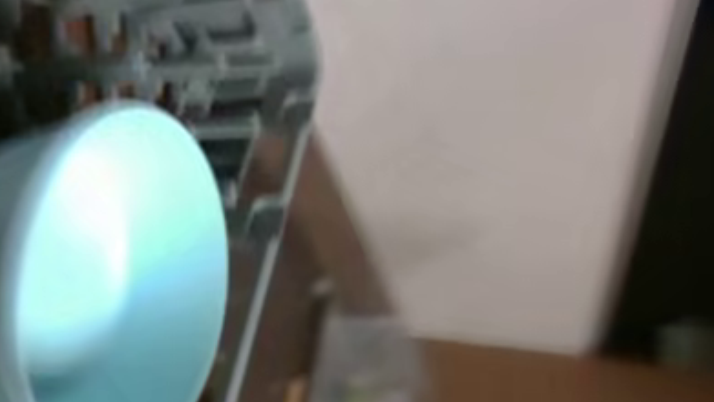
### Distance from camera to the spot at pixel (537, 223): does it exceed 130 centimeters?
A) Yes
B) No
B)

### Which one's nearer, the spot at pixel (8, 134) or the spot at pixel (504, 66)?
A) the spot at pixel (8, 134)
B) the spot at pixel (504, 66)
A)

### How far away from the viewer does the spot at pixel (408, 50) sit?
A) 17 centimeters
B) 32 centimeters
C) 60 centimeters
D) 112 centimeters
C)

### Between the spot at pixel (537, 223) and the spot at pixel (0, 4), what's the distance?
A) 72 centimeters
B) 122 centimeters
A)

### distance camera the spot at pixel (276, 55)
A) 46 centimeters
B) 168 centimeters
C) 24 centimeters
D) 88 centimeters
A)

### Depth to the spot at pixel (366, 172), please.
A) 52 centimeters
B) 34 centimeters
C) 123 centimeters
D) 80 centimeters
D)

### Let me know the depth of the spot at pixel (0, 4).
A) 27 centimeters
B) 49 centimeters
A)

